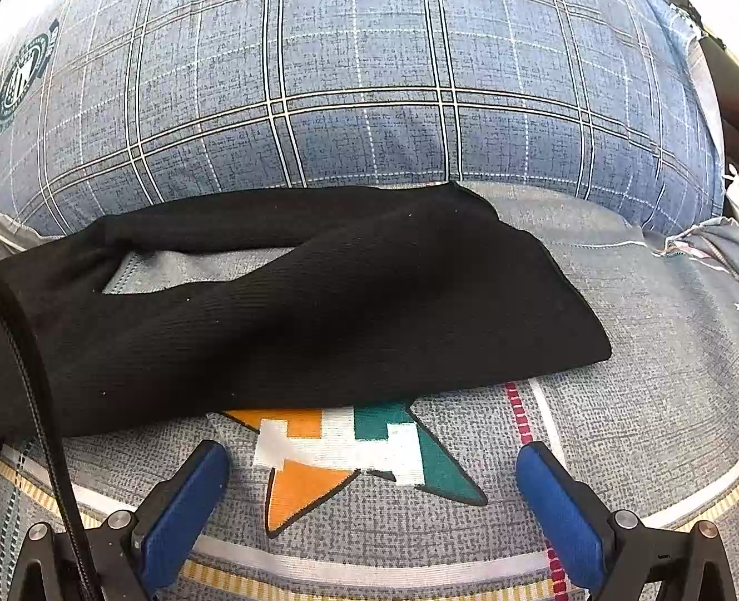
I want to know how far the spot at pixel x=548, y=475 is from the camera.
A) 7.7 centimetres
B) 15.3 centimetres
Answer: A) 7.7 centimetres
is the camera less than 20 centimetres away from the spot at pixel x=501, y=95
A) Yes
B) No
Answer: B) No
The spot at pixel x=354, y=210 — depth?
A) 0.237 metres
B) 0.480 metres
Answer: A) 0.237 metres
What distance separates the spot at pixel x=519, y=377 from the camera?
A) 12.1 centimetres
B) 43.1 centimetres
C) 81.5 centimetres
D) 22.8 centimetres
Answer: A) 12.1 centimetres
